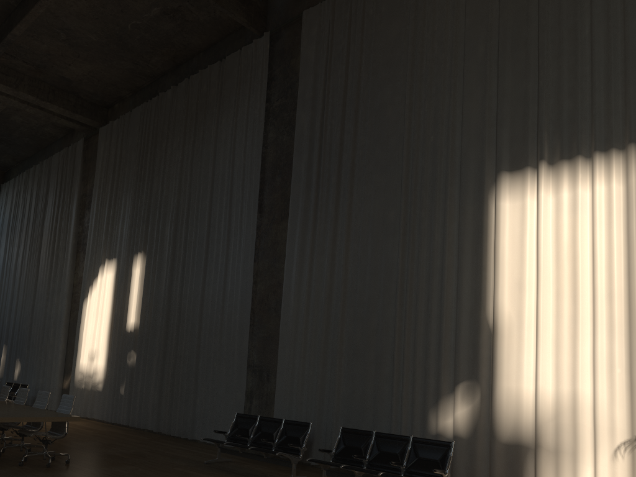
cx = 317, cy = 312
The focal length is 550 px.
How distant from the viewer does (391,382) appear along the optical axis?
328 inches

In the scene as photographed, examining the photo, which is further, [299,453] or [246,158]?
[246,158]

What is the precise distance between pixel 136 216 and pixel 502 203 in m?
10.2

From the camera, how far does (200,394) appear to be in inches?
454

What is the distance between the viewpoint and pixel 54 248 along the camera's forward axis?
58.8 feet

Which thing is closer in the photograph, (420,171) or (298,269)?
(420,171)

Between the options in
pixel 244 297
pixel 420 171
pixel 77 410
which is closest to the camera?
pixel 420 171

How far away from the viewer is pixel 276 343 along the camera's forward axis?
407 inches

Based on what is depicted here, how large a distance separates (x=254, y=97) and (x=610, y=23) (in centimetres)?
696

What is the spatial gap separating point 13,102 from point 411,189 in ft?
43.0

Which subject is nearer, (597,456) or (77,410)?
(597,456)

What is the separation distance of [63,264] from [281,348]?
34.8ft

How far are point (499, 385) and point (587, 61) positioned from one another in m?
4.27

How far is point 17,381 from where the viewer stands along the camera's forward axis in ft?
60.8

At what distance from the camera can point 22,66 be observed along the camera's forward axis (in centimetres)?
1468

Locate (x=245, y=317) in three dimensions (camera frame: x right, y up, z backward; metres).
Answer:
(-1.44, -0.11, -10.84)

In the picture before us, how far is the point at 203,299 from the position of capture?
11840mm

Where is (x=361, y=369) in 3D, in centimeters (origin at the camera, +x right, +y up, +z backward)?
(70, -91, -869)

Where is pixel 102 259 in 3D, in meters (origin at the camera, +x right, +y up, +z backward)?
(-6.07, 1.49, -15.35)

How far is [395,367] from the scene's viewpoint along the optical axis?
820cm

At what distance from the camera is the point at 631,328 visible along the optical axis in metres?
6.14

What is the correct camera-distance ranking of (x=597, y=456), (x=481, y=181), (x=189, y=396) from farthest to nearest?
(x=189, y=396)
(x=481, y=181)
(x=597, y=456)

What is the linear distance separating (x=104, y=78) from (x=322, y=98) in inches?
323
